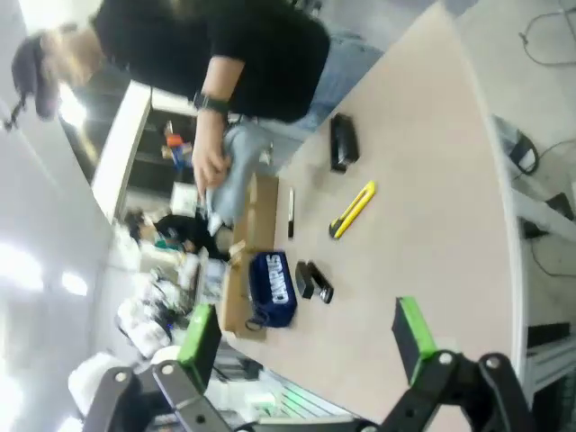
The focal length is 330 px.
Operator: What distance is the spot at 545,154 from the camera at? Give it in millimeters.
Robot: 937
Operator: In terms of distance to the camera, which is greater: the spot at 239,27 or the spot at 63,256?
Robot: spot at 63,256
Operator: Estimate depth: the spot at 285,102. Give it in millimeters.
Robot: 781
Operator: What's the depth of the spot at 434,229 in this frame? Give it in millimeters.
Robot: 367
